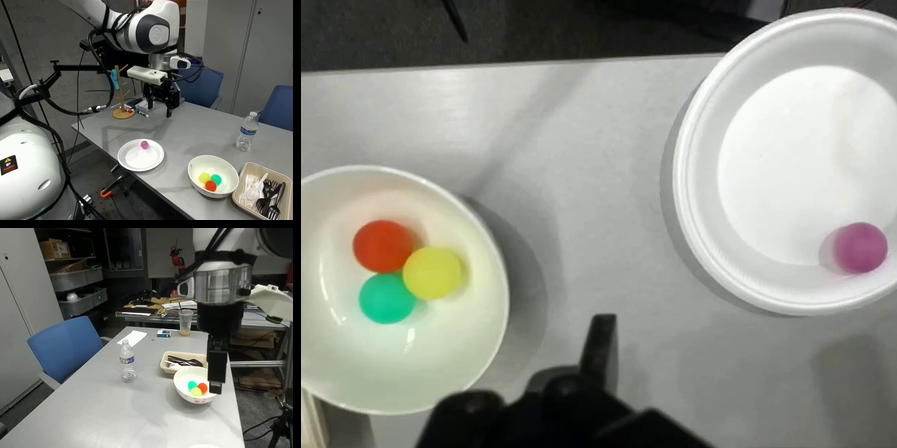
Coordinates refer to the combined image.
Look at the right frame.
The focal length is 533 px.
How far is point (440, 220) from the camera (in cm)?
41.3
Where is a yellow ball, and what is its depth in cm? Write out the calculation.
Position in the image: (433, 273)
Opposite edges: (423, 246), (444, 298)
Span in pixels = sqrt((444 - 423)^2 + (298 - 246)^2) = 56 px
Real span ≈ 4.1 cm
Depth = focal length * real span / span in pixels = 533 * 4.1 / 56 = 39.0 cm
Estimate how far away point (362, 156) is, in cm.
41.6
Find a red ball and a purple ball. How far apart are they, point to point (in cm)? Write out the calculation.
Red ball: at (383, 245), depth ≈ 39.4 cm
Purple ball: at (860, 247), depth ≈ 41.7 cm
Offset in the image plane ≈ 36.1 cm
Depth offset = 41.7 - 39.4 = 2.3 cm
Distance = sqrt(offset in the image plane^2 + depth offset^2) = sqrt(36.1^2 + 2.3^2) = 36.2 cm
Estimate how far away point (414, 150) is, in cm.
41.6
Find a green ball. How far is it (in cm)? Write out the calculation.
Position in the image: (386, 299)
Opposite edges: (371, 277), (399, 321)
Span in pixels = sqrt((399 - 371)^2 + (321 - 277)^2) = 52 px
Real span ≈ 3.9 cm
Depth = focal length * real span / span in pixels = 533 * 3.9 / 52 = 40.0 cm
